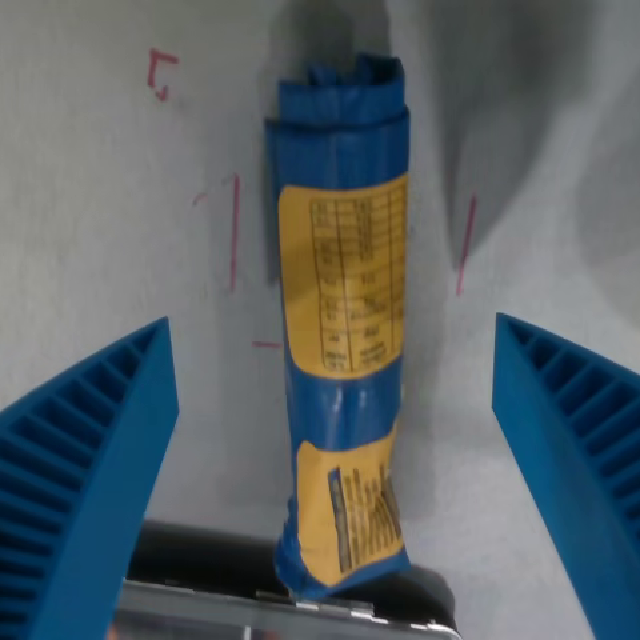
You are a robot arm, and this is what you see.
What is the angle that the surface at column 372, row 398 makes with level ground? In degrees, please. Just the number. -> 26
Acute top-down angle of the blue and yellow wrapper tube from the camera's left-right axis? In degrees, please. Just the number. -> 87
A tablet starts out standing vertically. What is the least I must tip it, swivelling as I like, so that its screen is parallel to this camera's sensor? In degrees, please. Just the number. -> 66
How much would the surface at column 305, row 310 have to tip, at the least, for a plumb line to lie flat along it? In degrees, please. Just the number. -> 58
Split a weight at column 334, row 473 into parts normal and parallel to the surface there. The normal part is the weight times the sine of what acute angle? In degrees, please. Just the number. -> 81
